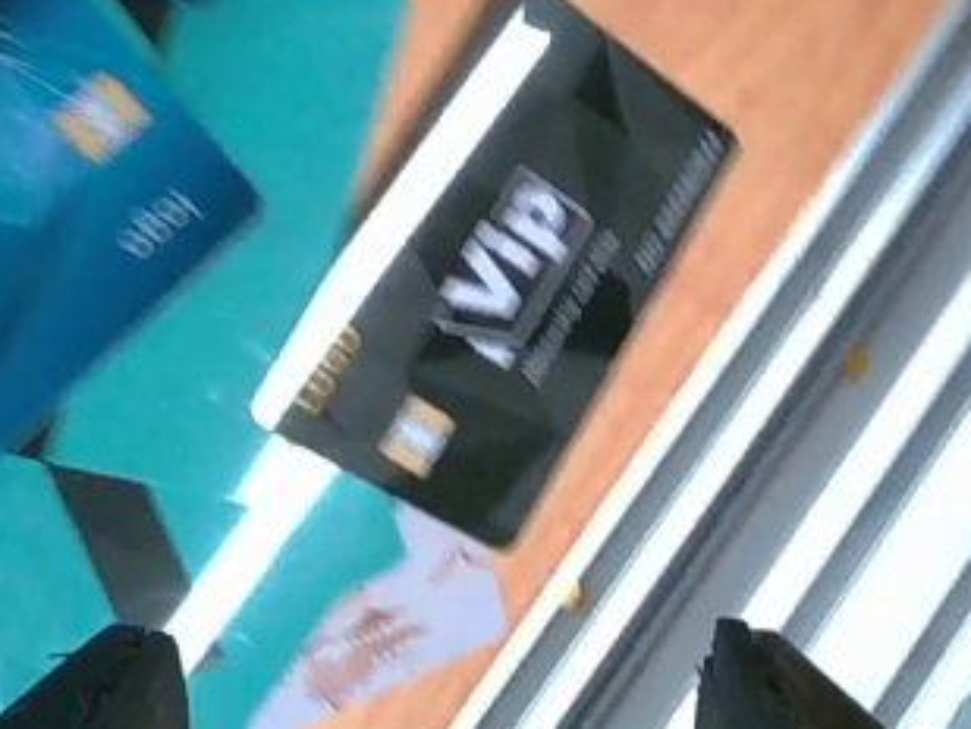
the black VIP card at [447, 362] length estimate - 8 centimetres
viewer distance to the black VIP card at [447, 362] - 21 centimetres
